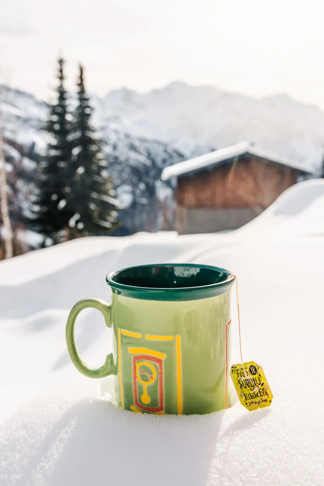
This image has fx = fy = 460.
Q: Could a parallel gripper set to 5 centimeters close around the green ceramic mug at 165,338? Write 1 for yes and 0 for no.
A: 0
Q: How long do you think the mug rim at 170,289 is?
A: The estimated length of the mug rim at 170,289 is 8.7 centimeters.
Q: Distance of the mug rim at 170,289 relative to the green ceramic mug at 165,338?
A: The straight-line distance between the green ceramic mug at 165,338 and the mug rim at 170,289 is 3.3 centimeters.
